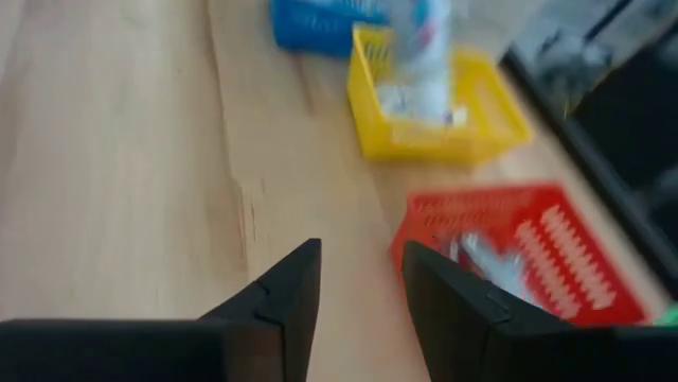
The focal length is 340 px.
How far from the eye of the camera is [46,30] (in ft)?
0.852

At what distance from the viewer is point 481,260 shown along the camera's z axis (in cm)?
25.3

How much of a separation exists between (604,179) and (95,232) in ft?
1.542

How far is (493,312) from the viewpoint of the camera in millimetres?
61

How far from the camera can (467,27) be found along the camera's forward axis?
0.397 meters

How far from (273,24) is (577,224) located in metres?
0.305

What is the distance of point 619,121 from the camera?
7.213 feet

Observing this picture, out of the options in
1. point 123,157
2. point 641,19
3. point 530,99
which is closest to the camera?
point 123,157

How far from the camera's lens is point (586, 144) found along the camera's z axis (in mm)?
404

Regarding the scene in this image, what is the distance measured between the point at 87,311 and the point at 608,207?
46.9 centimetres

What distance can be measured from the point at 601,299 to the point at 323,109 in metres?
0.261

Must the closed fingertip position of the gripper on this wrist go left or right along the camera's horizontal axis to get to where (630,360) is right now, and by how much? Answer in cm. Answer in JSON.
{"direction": "right", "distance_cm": 1.9}

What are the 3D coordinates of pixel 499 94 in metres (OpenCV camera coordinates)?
(0.157, -0.095, 0.327)

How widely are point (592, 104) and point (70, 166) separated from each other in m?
2.962

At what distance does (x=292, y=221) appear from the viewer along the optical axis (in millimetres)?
241

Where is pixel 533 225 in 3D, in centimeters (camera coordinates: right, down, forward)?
(16.5, 2.6, 28.5)

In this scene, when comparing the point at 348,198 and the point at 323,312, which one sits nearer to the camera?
the point at 323,312

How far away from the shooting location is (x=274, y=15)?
1.005 ft

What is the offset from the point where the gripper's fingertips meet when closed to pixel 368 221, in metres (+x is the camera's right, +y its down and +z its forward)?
(0.014, 0.002, 0.153)

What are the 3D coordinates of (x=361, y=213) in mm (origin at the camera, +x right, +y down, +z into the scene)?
(20, 15, 264)

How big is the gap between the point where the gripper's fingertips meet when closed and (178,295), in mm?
134

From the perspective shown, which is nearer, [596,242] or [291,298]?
[291,298]

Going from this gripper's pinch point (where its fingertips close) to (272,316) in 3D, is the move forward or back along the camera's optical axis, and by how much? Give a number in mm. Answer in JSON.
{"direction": "back", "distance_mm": 49}

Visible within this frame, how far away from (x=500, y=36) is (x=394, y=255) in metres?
0.314

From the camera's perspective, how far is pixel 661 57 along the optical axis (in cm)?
209.8

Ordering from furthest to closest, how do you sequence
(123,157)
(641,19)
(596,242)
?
(641,19), (596,242), (123,157)

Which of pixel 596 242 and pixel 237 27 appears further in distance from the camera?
pixel 237 27
